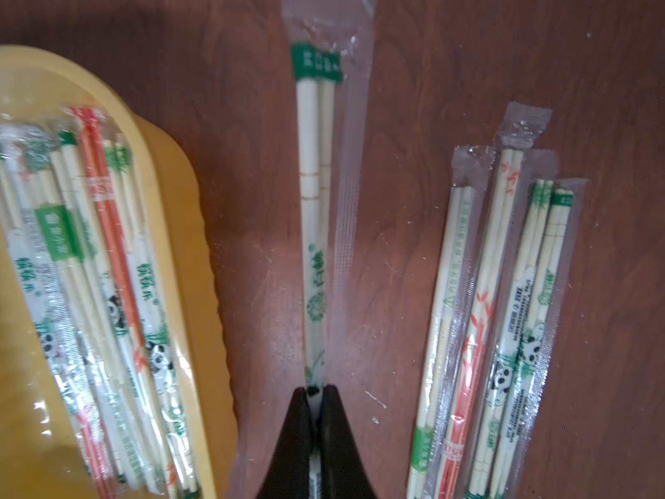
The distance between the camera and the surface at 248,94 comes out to 15.6 cm.
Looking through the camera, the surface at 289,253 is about 17.0 cm away.
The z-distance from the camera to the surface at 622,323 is 18.4 cm.
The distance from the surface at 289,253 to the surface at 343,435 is 11.0 cm.
